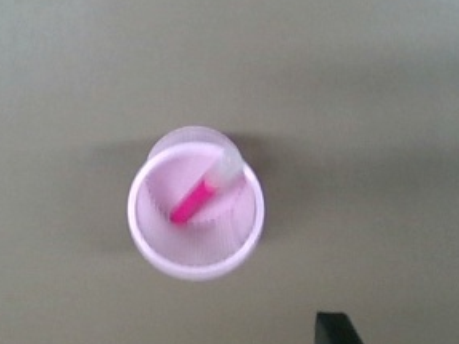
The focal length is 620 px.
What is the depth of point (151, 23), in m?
0.493
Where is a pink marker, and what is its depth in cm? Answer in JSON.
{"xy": [226, 170], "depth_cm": 40.1}
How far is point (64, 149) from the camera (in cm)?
50.7
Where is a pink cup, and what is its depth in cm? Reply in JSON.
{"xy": [197, 250], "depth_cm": 45.2}
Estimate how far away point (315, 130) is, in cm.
50.0
